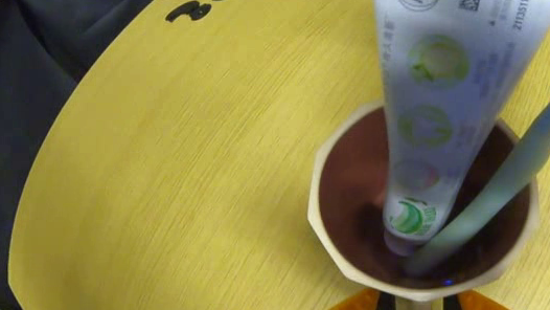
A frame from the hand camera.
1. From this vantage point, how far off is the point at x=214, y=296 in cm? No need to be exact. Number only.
24
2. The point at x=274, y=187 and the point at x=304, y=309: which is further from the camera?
point at x=274, y=187
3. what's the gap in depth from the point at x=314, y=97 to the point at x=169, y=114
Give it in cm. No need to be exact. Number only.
6
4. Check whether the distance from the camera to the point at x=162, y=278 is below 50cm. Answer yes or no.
Yes
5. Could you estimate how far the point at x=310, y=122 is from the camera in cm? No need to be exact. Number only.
26
